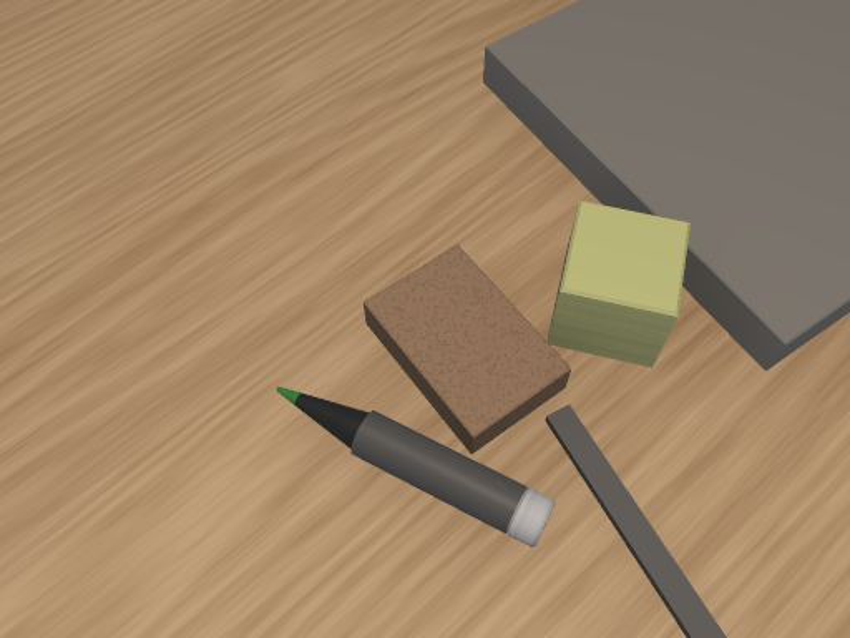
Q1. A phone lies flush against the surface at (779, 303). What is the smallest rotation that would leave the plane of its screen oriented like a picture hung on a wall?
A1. Approximately 90°

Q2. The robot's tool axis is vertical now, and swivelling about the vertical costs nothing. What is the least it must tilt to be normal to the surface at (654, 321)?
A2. Approximately 90°

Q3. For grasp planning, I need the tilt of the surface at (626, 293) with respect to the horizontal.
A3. Approximately 2°

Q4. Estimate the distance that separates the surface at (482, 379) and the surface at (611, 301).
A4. Approximately 0.06m

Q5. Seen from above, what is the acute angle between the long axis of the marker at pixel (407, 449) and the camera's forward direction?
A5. Approximately 61°

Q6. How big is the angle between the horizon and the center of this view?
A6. Approximately 60°

